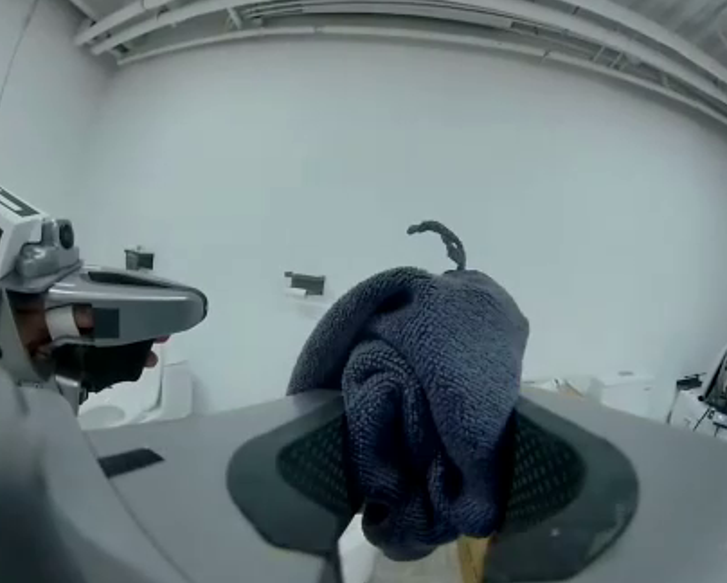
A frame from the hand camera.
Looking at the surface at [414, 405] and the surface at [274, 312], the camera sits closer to the surface at [414, 405].
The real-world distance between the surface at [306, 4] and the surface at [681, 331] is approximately 119.8 in.
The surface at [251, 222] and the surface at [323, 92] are 30.5 in apart.
